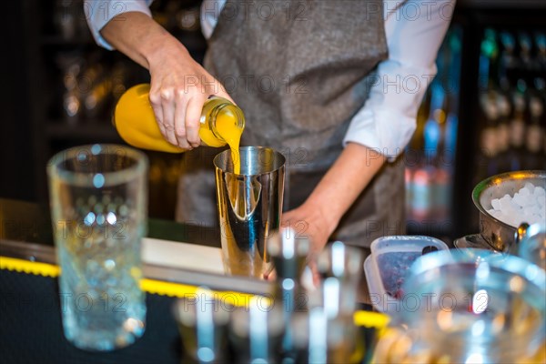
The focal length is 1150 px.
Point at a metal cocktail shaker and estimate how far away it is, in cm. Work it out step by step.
Location: (249, 207)
Edge pixels: (245, 275), (253, 146)
Span in pixels = sqrt((253 - 245)^2 + (275 - 146)^2) = 129 px
Actual span: about 14.6 cm
Distance from the camera = focal length * actual span / span in pixels = 1150 * 14.6 / 129 = 130.2 cm
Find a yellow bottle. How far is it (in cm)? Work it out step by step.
Location: (150, 134)
Edge pixels: (114, 117), (244, 127)
Span in pixels = sqrt((244 - 114)^2 + (127 - 117)^2) = 130 px
Actual span: about 17.8 cm
Distance from the camera = focal length * actual span / span in pixels = 1150 * 17.8 / 130 = 157.5 cm
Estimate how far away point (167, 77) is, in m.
1.484
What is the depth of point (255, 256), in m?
1.303
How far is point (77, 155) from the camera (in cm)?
118.2
